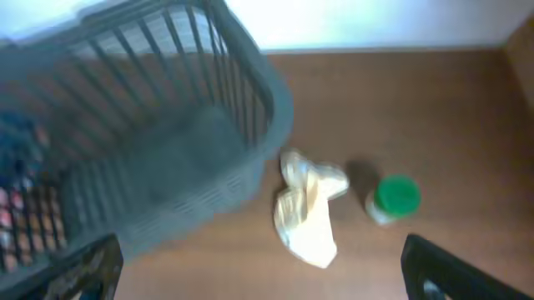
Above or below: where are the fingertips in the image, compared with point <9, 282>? The fingertips appear above point <9, 282> in the image.
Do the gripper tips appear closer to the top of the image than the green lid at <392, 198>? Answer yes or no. No.
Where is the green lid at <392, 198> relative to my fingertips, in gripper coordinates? Go 7.9 inches right, 7.1 inches down and 11.3 inches forward.
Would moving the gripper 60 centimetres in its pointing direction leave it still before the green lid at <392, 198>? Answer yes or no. no
